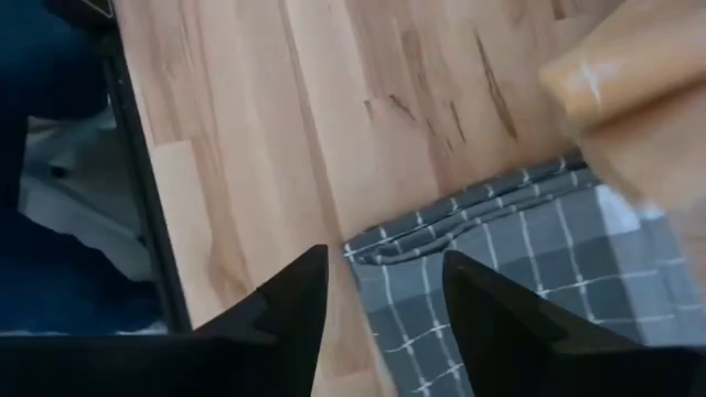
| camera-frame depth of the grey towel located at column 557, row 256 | 290 millimeters |
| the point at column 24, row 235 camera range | 582 millimeters |
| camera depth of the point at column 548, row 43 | 306 millimeters |
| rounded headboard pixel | not in frame |
